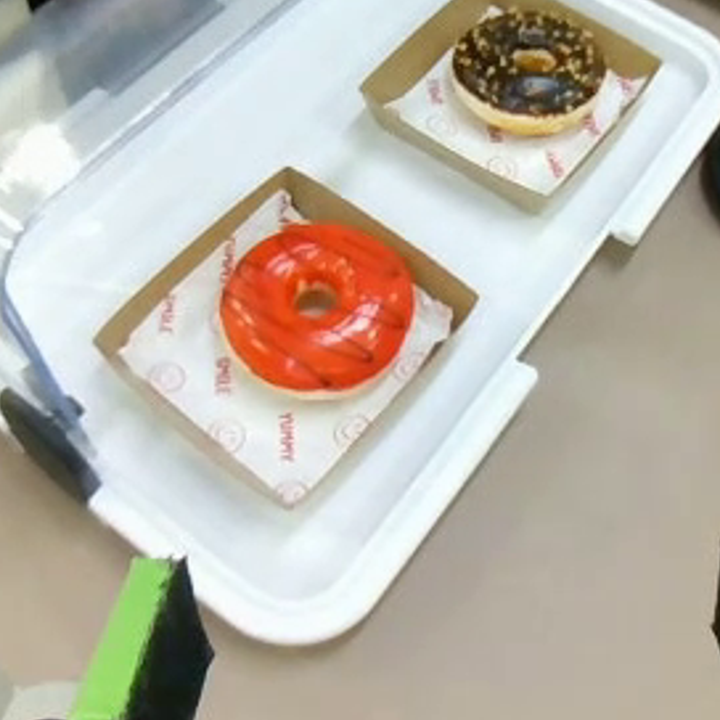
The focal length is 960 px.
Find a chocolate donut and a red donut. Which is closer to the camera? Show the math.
Chocolate donut: pixel (525, 70), depth ≈ 56.3 cm
Red donut: pixel (318, 303), depth ≈ 46.7 cm
Comparison: 46.7 < 56.3
Answer: red donut
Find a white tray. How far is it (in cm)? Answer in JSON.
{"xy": [303, 573], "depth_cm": 41.7}
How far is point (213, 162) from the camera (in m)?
0.536
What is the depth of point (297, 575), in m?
0.416
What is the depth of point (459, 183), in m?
0.536
